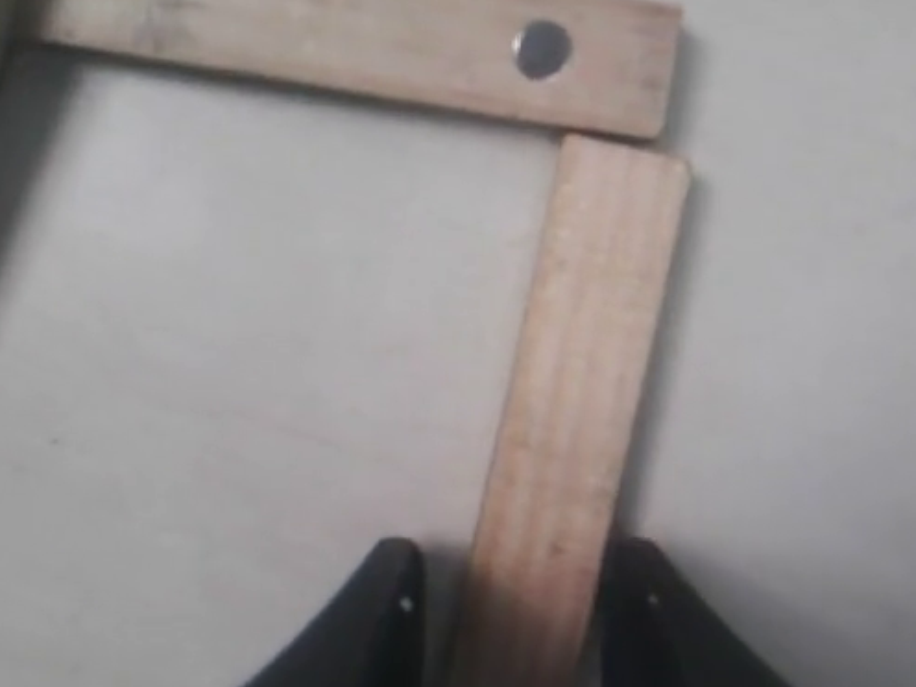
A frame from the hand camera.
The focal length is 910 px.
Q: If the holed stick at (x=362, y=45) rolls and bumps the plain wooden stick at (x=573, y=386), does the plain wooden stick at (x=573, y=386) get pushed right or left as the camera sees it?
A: right
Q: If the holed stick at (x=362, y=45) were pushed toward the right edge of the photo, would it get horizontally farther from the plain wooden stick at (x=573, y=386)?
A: no
